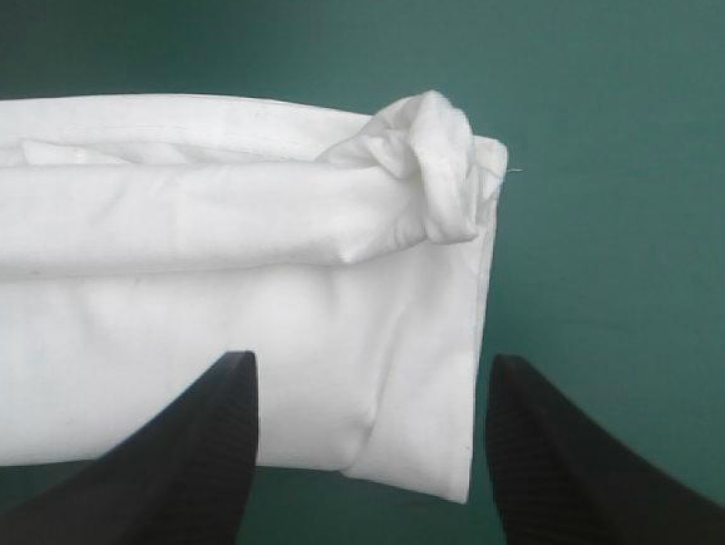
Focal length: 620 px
Q1. Compute the depth of the point at (73, 533) in camera coordinates.
A1. 6.5 centimeters

Q2. Which one is more in the foreground, the point at (516, 544) or the point at (708, 221)?
A2. the point at (516, 544)

Q3. Estimate the real-world distance between the point at (708, 221) and the point at (314, 143).
A3. 16.1 centimeters

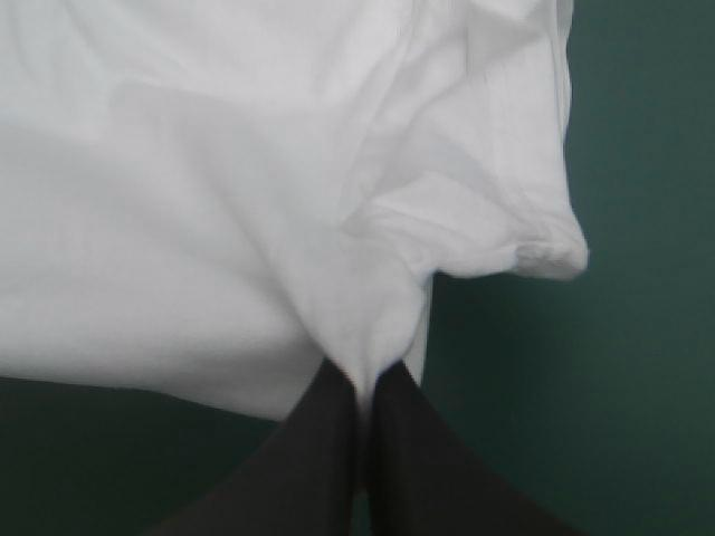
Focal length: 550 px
Q4. Compute the depth of the point at (417, 508) in camera coordinates.
A4. 6.4 centimeters

Q5. Which one is more in the foreground, the point at (62, 507) or the point at (504, 296)?
A5. the point at (504, 296)

Q6. Estimate the real-world distance between the point at (616, 379) and the point at (504, 296).
A6. 5.4 centimeters

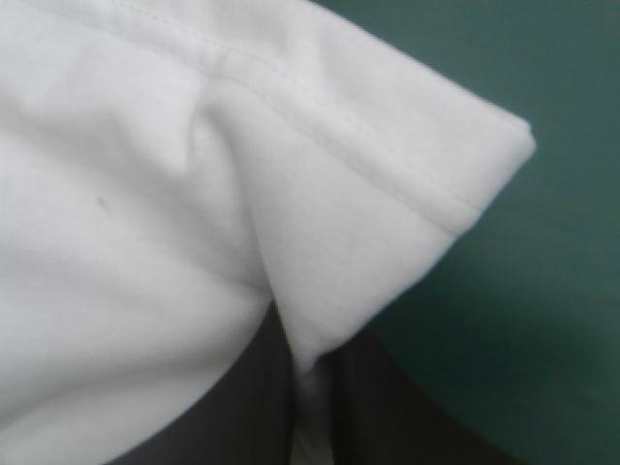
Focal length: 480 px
Q7. Compute the depth of the point at (615, 192) in camera coordinates.
A7. 11.0 centimeters

Q8. Estimate the real-world distance between the point at (491, 123) and the point at (472, 347).
A8. 5.4 centimeters

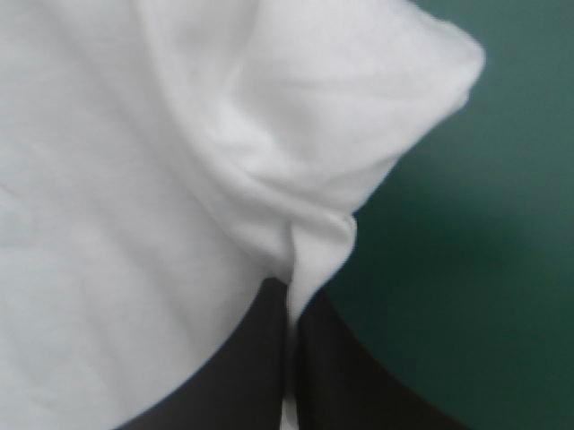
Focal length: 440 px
Q9. Compute the depth of the point at (175, 303) in camera coordinates.
A9. 14.0 centimeters

Q10. Estimate the real-world distance between the point at (368, 294) and the point at (338, 347).
A10. 5.1 centimeters

